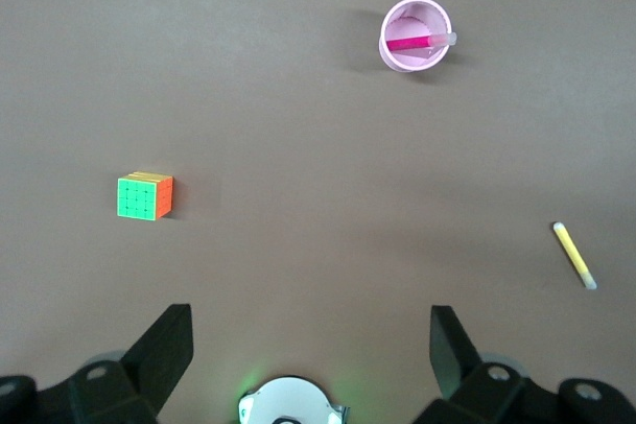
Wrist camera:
> Which direction, up or down in its own view, must the hand go to point right at the pink marker?
up
> Does reaching the pink marker mean moving the hand left or right?
right
> How far ahead, along the approach direction, is the pink marker from the gripper fingers in cm? Round it. Number only.
37
